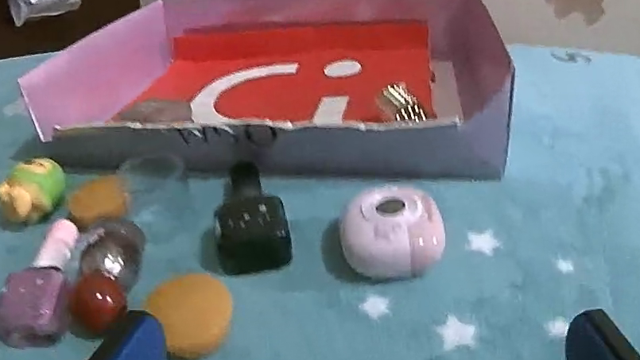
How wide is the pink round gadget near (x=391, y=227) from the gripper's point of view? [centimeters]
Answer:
It measures about 4.4 cm.
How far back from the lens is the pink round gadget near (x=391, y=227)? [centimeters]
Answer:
The depth is 20.4 cm.
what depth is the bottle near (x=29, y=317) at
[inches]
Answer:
Somewhere near 6.6 in.
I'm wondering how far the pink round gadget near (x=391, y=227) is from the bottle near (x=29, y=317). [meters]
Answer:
~0.164 m
